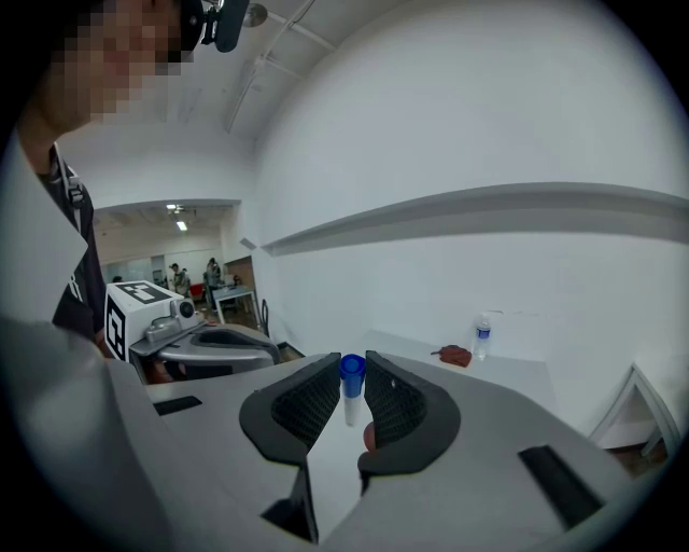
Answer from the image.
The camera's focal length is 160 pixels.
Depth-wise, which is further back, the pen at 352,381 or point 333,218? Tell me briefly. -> Of the pen at 352,381 and point 333,218, the more distant from the viewpoint is point 333,218.
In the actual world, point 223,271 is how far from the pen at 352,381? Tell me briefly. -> The actual distance between point 223,271 and the pen at 352,381 is close to 249.0 inches.
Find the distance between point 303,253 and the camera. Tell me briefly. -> In this image, the depth of point 303,253 is roughly 56.3 inches.
